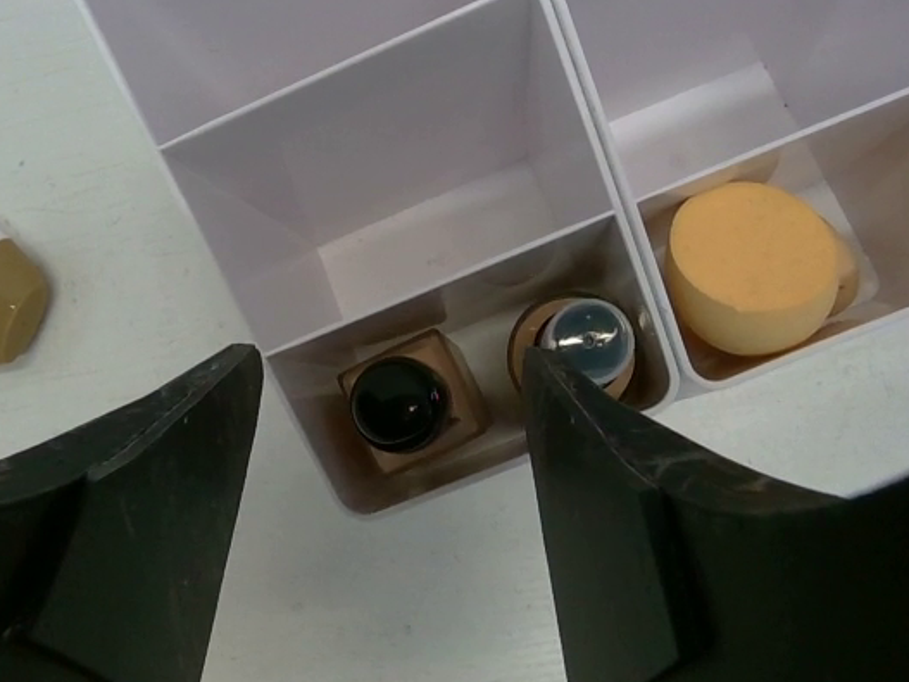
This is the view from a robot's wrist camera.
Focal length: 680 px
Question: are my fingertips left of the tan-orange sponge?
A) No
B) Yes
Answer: B) Yes

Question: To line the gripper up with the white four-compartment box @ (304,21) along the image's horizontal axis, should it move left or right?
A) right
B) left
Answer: B) left

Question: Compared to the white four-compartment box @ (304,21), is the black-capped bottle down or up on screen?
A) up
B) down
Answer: B) down

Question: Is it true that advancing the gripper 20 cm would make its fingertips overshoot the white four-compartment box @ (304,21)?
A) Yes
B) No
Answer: A) Yes

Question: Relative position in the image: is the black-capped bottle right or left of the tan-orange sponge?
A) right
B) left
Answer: B) left

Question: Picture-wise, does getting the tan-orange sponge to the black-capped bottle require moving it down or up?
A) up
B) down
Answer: B) down

